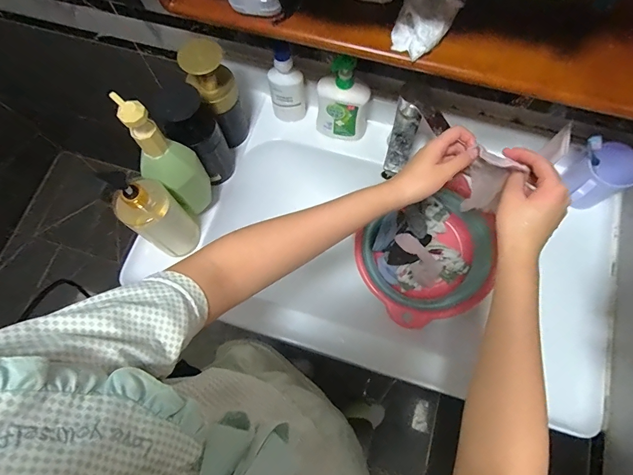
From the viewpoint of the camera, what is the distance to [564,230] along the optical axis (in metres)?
0.703

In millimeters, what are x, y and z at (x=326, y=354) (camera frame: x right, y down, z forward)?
(17, 201, 631)

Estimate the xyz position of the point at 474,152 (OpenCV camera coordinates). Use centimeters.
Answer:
(18.7, -10.1, 43.4)

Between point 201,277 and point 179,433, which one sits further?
point 201,277

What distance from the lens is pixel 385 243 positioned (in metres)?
0.760

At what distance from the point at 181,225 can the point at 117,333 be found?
358mm

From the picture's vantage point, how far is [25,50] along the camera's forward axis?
3.095 feet

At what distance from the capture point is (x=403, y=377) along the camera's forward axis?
60.3 centimetres

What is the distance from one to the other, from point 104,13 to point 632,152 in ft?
3.507

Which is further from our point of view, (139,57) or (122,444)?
(139,57)

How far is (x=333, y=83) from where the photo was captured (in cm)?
63.6

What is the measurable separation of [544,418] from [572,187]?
48.0 centimetres

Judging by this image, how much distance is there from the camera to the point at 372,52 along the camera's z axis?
1.564ft

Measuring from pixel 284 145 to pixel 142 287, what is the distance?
517mm

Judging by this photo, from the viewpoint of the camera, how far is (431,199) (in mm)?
748

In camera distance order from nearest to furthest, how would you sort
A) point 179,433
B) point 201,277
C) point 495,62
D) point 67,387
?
1. point 67,387
2. point 179,433
3. point 201,277
4. point 495,62

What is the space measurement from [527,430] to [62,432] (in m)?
0.336

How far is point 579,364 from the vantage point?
615mm

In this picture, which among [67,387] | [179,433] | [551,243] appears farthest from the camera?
[551,243]

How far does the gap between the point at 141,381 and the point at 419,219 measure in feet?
1.995

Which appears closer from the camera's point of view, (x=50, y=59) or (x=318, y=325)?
(x=318, y=325)

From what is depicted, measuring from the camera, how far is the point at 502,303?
1.177ft

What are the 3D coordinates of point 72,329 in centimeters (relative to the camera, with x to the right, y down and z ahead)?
(-16.7, 6.3, 25.1)
